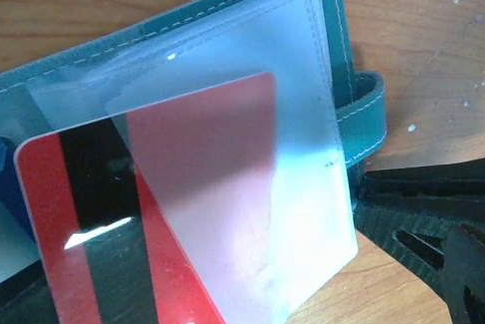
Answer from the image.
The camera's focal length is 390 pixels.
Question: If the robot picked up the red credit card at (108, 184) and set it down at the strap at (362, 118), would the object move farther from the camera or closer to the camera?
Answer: farther

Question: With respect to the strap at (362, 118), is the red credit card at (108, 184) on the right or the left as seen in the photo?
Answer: left

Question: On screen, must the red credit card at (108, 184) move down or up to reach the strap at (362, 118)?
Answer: up

